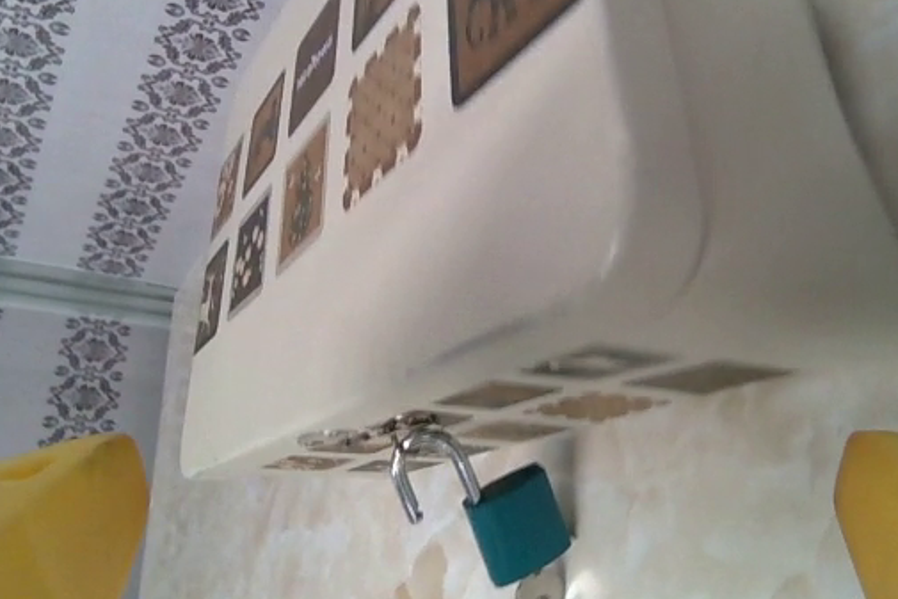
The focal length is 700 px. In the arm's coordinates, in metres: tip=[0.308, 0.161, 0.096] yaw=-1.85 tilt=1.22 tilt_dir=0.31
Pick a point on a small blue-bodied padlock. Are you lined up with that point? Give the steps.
Small blue-bodied padlock: at (516, 521)
Where the gripper would land if lowered vertically: (862, 486)
Offset right in the picture ≈ -0.085 m
Offset up in the picture ≈ -0.005 m
Picture right, in the arm's axes = (cos(yaw), sin(yaw)) = (cos(-1.85), sin(-1.85)) = (-0.276, -0.961)
Picture up, in the arm's axes = (-sin(yaw), cos(yaw)) = (0.961, -0.276)
Move = offset right * picture right + offset up * picture up = -0.085 * (-0.276, -0.961) + (-0.005) * (0.961, -0.276) = (0.019, 0.083) m
Goal = tip + move = (0.308, 0.161) + (0.019, 0.083) = (0.327, 0.244) m
Distance to move = sqrt(0.019^2 + 0.083^2) = 0.085 m
Lined up (within 0.02 m)? 0.085 >= 0.02, so no
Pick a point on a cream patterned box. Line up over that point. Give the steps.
Cream patterned box: at (628, 127)
Where the gripper would land if lowered vertically: (862, 486)
Offset right in the picture ≈ 0.025 m (measured parallel to the ground, though from here the point appears left of the landing spot)
Offset up in the picture ≈ 0.043 m
Picture right, in the arm's axes = (cos(yaw), sin(yaw)) = (cos(-1.85), sin(-1.85)) = (-0.276, -0.961)
Picture up, in the arm's axes = (-sin(yaw), cos(yaw)) = (0.961, -0.276)
Move = offset right * picture right + offset up * picture up = 0.025 * (-0.276, -0.961) + 0.043 * (0.961, -0.276) = (0.034, -0.036) m
Goal = tip + move = (0.308, 0.161) + (0.034, -0.036) = (0.342, 0.125) m
Distance to move = sqrt(0.034^2 + (-0.036)^2) = 0.050 m
Already lined up (within 0.02 m)? 0.050 >= 0.02, so no
